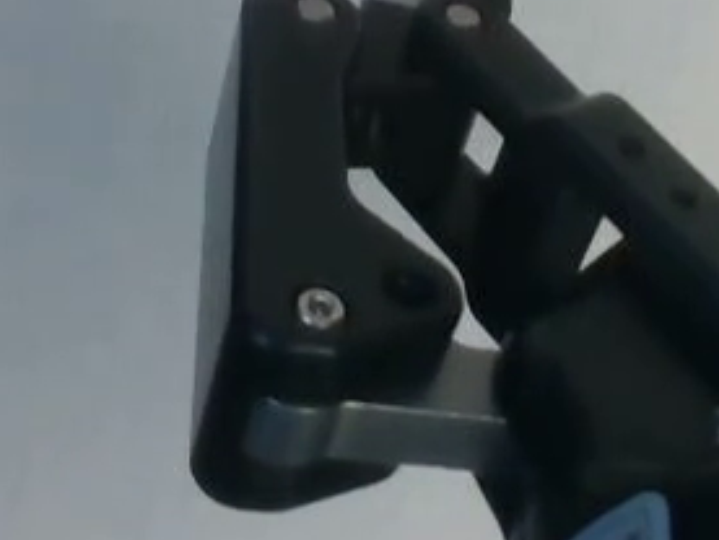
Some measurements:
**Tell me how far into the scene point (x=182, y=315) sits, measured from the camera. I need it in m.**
Maybe 0.492 m.

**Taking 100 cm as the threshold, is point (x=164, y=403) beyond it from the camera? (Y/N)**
N

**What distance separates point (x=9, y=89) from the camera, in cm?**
Maybe 44.3 cm.

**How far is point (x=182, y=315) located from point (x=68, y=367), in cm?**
4.4 cm

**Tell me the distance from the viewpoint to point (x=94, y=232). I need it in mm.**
Maybe 473 mm.

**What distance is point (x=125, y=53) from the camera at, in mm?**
It's roughly 432 mm from the lens.

